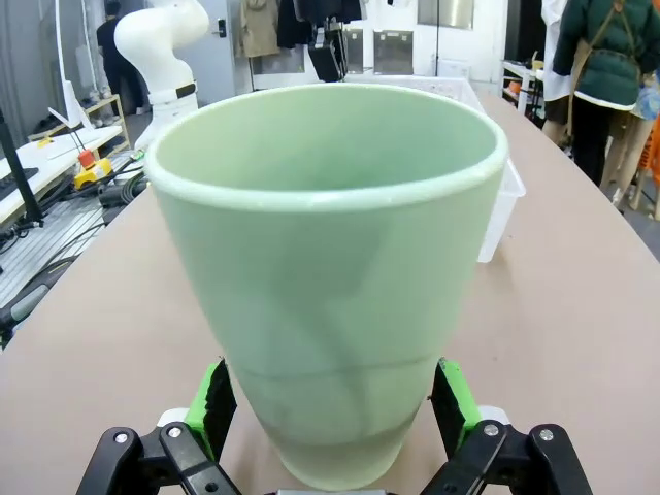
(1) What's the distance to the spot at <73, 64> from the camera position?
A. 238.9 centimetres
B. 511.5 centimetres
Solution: A.
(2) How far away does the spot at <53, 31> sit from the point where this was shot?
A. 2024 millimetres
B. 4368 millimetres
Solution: A.
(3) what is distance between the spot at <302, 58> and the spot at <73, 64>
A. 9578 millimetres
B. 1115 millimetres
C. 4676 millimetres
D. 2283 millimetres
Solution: D.
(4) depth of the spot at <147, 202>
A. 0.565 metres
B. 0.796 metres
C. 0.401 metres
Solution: C.
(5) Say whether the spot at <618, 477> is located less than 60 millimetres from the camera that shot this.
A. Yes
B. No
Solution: B.
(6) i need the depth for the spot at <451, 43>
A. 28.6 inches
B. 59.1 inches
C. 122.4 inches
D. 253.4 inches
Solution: C.
